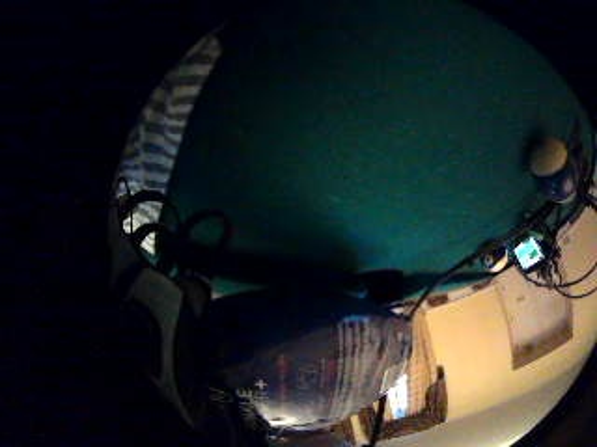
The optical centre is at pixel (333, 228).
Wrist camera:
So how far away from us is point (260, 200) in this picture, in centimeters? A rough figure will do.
8 centimeters
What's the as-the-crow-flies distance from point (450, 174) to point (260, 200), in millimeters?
125 millimeters
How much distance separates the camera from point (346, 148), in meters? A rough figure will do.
0.06 meters
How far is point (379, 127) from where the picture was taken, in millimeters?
52 millimeters
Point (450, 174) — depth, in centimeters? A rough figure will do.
7 centimeters
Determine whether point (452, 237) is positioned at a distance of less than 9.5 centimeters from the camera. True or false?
False
